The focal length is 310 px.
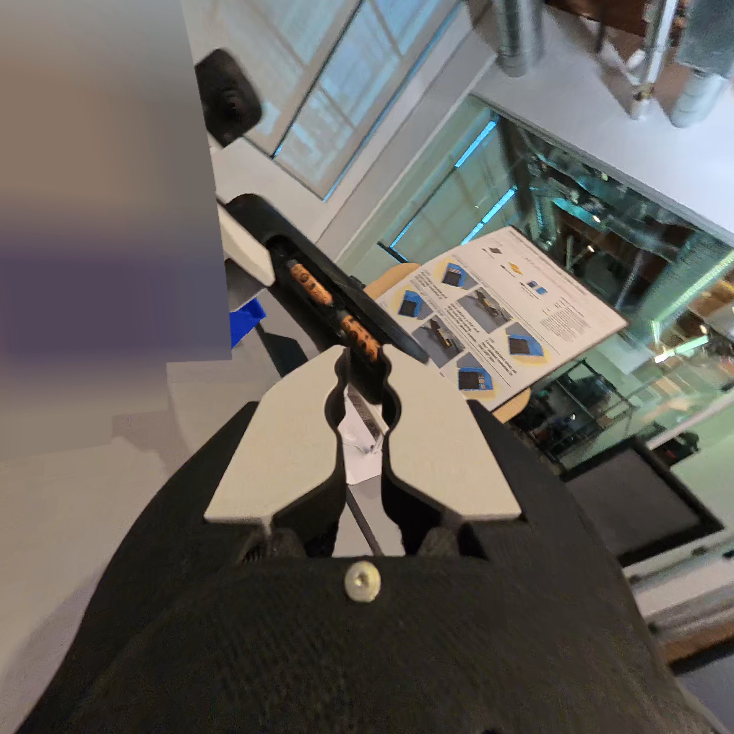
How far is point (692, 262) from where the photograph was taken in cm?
312.3

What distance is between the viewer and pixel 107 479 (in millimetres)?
312

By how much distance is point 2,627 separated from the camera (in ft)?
0.699

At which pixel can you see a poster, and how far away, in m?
(496, 314), 0.518 m

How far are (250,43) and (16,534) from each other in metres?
3.176

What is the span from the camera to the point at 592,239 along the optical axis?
181.65 inches

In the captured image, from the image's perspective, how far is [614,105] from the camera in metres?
2.289

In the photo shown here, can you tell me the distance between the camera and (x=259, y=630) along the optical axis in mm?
45

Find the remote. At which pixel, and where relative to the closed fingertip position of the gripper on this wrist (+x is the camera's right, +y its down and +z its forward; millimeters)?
(317,286), offset (-28, -42, 41)

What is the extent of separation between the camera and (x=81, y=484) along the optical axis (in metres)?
0.296

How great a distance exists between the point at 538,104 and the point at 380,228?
5.741 ft

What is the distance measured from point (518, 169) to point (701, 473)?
4.376 m

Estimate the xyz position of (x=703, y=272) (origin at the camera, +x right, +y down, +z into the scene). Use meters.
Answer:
(3.390, -0.952, 3.098)

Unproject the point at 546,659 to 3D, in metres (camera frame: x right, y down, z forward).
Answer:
(0.025, 0.040, 0.042)

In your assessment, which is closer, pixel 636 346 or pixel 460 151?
pixel 460 151

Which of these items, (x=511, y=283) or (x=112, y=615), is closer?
(x=112, y=615)

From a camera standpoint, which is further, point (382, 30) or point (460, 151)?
point (460, 151)

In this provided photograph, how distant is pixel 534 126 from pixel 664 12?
3.381 feet

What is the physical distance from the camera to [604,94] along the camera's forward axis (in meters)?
2.334
